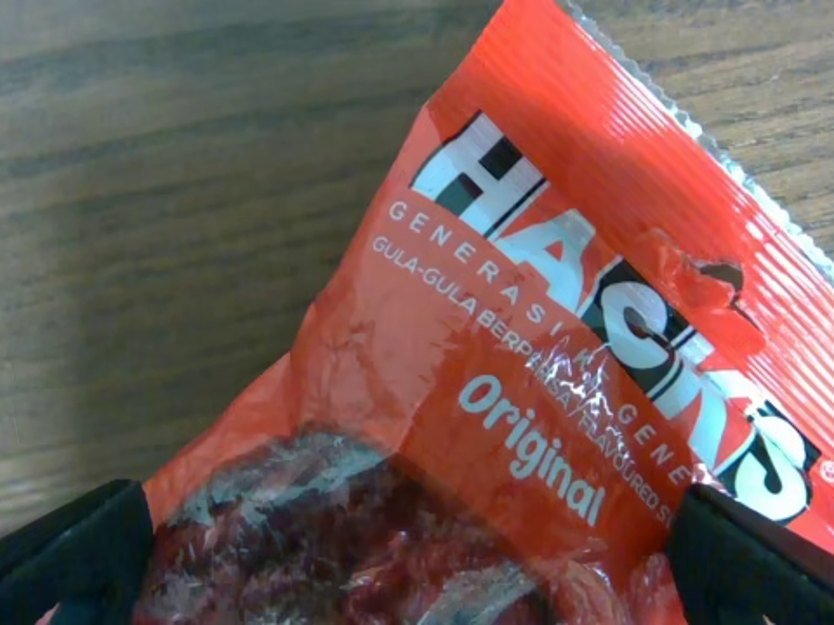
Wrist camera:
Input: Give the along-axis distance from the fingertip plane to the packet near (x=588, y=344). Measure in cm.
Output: Around 0.6 centimetres.
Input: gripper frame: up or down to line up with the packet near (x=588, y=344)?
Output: Up.
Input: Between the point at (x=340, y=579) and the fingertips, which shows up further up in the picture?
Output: The fingertips.
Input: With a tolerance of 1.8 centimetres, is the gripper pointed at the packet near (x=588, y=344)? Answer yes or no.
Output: No.
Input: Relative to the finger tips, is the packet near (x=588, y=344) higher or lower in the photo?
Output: Higher.
